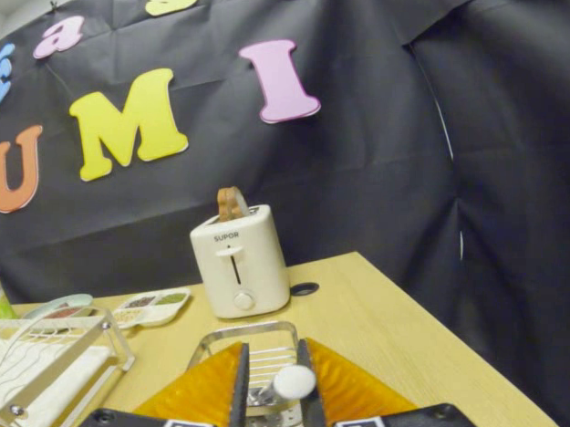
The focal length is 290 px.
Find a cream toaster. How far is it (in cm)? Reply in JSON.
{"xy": [240, 262], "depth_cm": 39.9}
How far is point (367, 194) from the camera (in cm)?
76.3
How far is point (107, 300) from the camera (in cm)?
66.4
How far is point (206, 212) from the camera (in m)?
0.762
